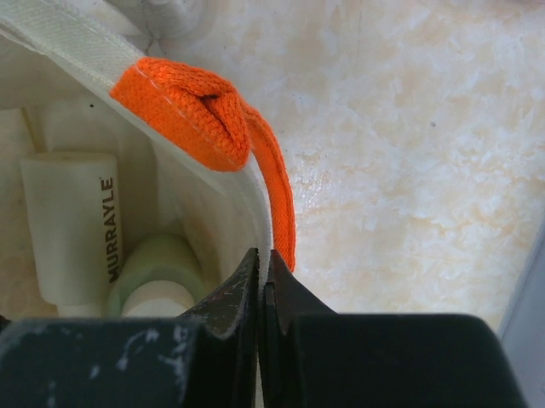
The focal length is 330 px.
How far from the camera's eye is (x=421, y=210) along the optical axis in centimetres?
36.4

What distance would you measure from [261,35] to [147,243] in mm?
220

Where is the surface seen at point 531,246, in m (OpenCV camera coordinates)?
(0.310, 0.047, 0.394)

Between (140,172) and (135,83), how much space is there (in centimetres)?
23.5

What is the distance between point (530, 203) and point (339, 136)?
0.243 metres

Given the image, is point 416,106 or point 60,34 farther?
point 416,106

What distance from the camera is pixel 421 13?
0.308 m

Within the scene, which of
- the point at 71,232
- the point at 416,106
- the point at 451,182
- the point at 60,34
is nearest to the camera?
the point at 60,34

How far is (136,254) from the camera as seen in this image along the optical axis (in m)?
0.305

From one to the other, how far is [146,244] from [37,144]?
12.9 cm

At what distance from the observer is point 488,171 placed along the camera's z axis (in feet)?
1.181

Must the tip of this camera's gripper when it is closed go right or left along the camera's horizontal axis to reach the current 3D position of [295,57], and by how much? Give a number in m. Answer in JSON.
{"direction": "right", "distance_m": 0.025}

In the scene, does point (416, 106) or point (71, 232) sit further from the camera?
point (416, 106)

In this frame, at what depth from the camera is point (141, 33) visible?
0.286 metres

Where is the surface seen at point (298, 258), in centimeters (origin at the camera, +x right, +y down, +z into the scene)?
(2.8, 5.6, 36.3)

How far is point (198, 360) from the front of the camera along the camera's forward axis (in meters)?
0.038

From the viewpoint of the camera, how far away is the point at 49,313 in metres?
0.339

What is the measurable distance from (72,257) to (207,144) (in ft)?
0.761

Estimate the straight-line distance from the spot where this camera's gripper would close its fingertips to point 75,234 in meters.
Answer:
0.194

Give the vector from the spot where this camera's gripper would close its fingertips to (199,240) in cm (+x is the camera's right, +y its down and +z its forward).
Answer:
(-6.5, 1.1, 16.5)

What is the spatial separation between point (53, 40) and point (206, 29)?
22.7 centimetres

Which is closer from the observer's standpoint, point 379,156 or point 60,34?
point 60,34

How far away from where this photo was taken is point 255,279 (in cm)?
11.0

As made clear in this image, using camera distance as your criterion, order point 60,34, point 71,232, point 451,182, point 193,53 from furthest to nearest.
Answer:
point 451,182 → point 193,53 → point 71,232 → point 60,34

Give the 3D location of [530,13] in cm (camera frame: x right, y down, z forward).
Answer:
(24.8, -18.7, 31.9)

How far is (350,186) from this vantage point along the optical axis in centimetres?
34.7

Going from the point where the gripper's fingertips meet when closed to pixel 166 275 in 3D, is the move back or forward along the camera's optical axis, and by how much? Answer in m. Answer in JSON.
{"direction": "forward", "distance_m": 0.132}
